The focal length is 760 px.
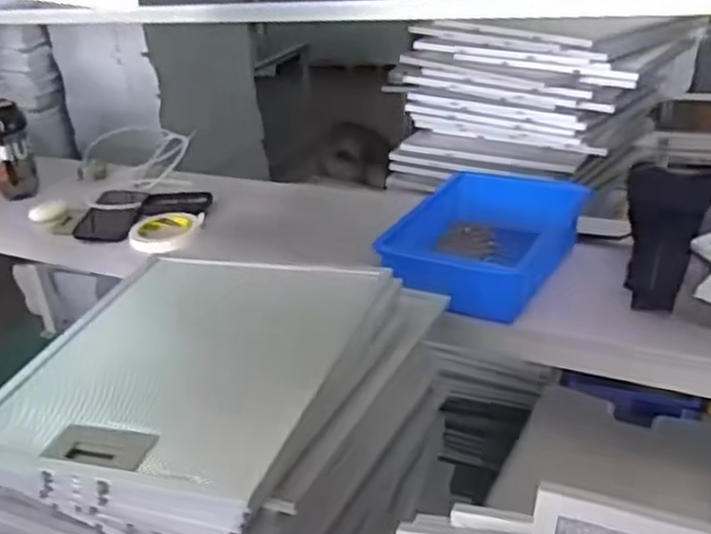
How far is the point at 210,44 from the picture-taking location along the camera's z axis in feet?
5.105

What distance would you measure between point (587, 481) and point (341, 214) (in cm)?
52.3

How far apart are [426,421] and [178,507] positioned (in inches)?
11.21

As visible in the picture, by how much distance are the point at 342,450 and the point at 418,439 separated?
0.507 feet

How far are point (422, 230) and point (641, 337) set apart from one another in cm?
28.3

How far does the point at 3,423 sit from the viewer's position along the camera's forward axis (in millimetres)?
625

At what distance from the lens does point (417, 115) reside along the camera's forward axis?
1243 millimetres

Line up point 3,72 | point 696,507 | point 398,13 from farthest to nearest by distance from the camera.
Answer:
1. point 398,13
2. point 3,72
3. point 696,507

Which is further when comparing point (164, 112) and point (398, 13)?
point (398, 13)

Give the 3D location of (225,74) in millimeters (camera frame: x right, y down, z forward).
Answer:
(-275, -398, 1609)

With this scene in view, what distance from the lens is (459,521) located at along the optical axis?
1.363ft

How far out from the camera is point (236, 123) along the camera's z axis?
1.658m

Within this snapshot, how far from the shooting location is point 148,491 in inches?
21.13

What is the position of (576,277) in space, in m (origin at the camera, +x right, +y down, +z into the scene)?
(0.261, 0.015, 0.922)

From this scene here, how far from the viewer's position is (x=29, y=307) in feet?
5.624

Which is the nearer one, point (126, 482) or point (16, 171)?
point (126, 482)

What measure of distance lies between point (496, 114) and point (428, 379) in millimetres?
569

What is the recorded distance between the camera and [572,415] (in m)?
1.166

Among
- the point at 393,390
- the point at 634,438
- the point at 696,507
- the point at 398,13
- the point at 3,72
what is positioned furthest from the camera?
the point at 398,13

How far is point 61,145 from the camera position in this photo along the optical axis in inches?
62.10

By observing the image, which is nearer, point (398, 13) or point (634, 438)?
point (634, 438)

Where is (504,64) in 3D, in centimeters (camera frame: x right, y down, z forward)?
(21.5, -29.2, 115.1)

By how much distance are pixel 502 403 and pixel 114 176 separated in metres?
0.768
